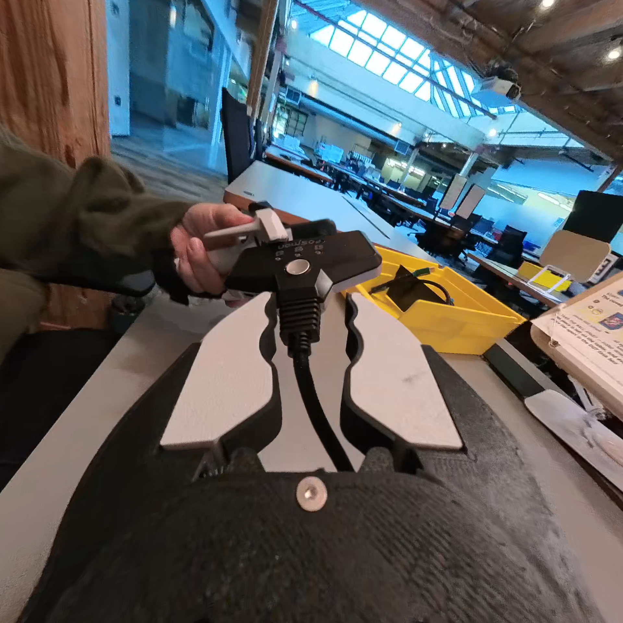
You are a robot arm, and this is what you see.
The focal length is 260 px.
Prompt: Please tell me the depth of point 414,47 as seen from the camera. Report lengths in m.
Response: Maybe 4.879 meters.

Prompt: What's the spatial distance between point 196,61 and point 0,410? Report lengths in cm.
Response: 700.4 centimeters or so.

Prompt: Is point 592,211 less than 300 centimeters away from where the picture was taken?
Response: yes

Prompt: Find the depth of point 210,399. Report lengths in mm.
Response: It's about 73 millimeters away.

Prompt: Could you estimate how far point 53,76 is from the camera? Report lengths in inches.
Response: Somewhere near 20.5 inches.

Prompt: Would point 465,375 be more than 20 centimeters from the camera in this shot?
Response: yes

